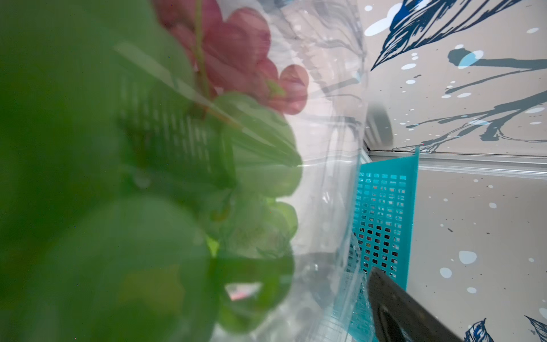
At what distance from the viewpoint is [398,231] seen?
1.007 ft

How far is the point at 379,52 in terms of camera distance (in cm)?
23.4

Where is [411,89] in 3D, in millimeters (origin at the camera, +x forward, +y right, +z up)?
(297, 216, 113)

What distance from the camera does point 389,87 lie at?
30.1 cm

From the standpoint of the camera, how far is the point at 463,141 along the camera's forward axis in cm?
44.2

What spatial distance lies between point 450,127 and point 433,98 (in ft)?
0.438

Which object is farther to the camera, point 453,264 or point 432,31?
point 453,264

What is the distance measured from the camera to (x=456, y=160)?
1.694ft

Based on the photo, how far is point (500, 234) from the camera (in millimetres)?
454

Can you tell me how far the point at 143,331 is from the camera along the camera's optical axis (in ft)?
0.226

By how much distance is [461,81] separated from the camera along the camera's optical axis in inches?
10.38

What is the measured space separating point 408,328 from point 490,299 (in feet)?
2.064

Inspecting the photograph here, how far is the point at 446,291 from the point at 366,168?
40.6 centimetres

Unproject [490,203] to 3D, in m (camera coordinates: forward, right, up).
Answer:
(0.476, 0.541, -0.085)

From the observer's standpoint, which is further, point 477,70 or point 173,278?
point 477,70

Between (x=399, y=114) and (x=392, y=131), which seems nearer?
(x=399, y=114)

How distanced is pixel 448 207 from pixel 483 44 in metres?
0.459
